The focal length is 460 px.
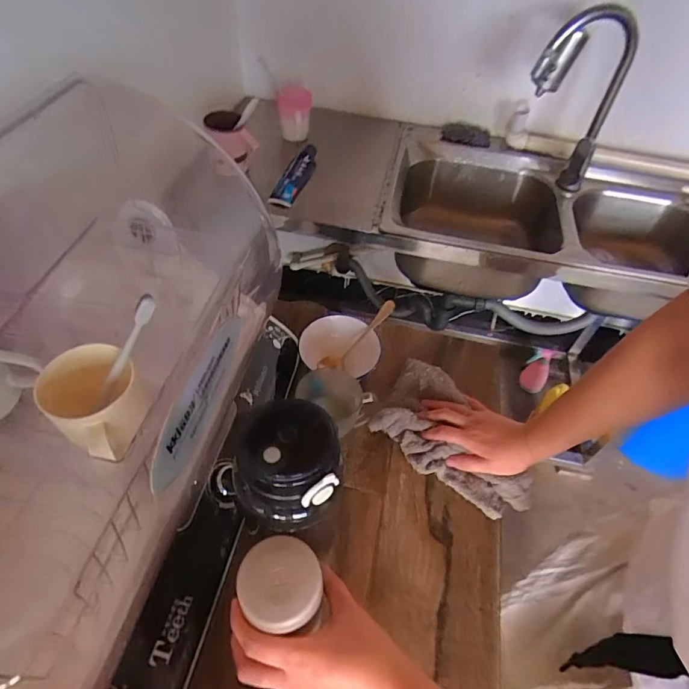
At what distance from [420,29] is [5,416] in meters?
0.919

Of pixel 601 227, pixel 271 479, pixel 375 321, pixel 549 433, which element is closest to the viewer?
pixel 271 479

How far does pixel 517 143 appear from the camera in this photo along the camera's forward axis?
3.679ft

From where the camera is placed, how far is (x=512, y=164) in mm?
1110

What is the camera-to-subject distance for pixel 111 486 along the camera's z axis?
18.10 inches

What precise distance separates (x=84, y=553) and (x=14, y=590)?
0.199 ft

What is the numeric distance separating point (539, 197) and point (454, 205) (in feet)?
0.672

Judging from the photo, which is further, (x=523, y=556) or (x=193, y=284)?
(x=523, y=556)

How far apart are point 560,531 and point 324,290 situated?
1.087 metres

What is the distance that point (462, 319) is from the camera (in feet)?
5.317

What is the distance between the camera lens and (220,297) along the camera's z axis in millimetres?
498

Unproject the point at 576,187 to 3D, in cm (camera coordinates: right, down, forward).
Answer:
(52.9, -36.0, 104.6)

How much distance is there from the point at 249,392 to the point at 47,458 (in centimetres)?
23.3

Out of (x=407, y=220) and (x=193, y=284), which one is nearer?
(x=193, y=284)

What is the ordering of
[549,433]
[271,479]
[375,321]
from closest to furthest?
[271,479] → [549,433] → [375,321]

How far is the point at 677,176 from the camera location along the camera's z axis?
3.474 ft

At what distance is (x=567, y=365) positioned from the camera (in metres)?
1.605

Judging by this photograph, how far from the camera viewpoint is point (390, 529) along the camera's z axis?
0.569m

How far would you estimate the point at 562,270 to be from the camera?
3.002ft

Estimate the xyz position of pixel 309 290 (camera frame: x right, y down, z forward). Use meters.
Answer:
(-0.126, -0.196, 1.663)

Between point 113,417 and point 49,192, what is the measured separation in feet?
1.053

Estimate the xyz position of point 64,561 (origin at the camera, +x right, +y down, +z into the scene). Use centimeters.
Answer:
(-26.4, 20.4, 43.1)

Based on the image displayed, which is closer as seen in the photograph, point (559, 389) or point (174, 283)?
point (174, 283)
